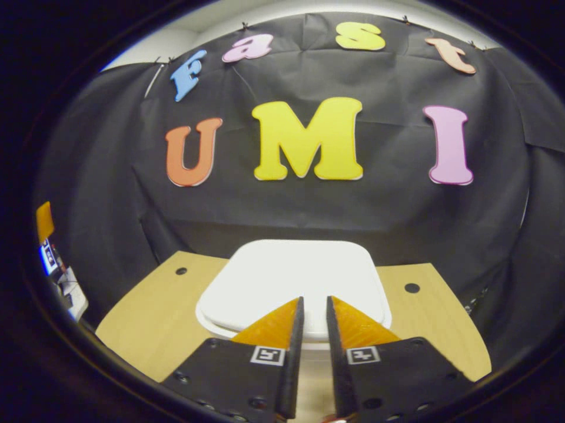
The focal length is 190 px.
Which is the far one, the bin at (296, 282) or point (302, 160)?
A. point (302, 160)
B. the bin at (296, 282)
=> A
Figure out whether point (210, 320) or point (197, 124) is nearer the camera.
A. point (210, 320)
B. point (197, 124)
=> A
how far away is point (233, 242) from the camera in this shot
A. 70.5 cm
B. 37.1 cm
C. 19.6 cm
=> A
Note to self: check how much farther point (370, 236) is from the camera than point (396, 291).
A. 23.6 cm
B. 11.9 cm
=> B
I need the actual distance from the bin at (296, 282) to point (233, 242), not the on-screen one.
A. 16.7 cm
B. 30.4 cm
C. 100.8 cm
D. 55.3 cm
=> D
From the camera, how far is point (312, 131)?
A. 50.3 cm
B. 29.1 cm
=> A
